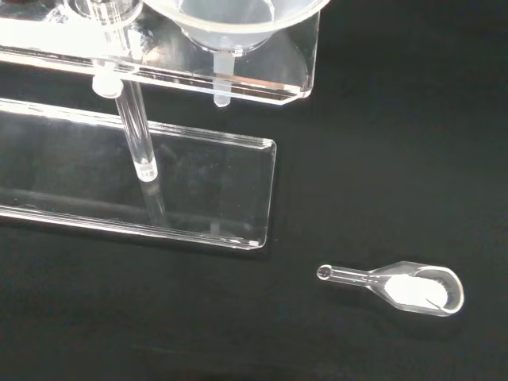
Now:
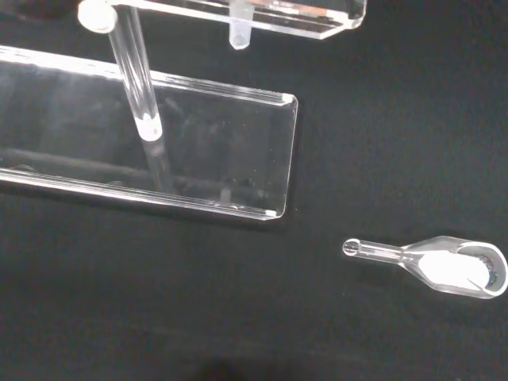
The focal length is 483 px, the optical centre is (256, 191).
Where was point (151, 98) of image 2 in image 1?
[148, 145]
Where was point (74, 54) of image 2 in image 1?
[80, 107]
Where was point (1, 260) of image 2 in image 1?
[15, 289]
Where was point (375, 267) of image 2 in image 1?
[346, 289]
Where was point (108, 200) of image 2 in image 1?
[109, 234]
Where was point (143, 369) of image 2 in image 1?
out of view
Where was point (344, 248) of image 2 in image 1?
[318, 273]
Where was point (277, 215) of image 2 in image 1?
[259, 245]
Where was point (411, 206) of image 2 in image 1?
[377, 235]
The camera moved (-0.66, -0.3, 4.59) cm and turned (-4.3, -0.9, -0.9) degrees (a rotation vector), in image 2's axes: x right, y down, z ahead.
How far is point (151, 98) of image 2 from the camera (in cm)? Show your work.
Match in image 1: (148, 145)
Lens distortion: small
With the camera's turn undone = (148, 145) rotated by (4.3, 0.9, 0.9) degrees = (156, 107)
Disparity in y = 107 - 98 = 9 px, too small to triangulate
Estimated depth ≈ 28.7 cm
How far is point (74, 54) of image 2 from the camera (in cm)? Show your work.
Match in image 1: (80, 107)
Lens distortion: small
With the camera's turn undone = (80, 107) rotated by (4.3, 0.9, 0.9) degrees = (87, 67)
Disparity in x = 87 - 74 = 13 px
Pixels from centre = 87 - 256 = -169 px
Depth = (focal length · move right - pixels from centre · move ahead) / disparity = (483 · (-0.66) - (-169) · 4.59) / 13 = (-318.78 - (-775.71)) / 13 = 456.93 / 13 = 35.1 cm
